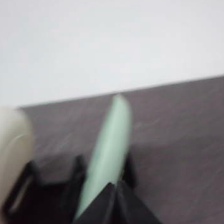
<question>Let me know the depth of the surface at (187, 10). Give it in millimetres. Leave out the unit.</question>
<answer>668</answer>
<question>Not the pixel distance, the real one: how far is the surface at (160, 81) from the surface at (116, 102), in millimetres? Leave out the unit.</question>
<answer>442</answer>
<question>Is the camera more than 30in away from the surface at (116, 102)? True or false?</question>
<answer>false</answer>
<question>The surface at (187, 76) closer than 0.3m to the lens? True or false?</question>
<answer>false</answer>
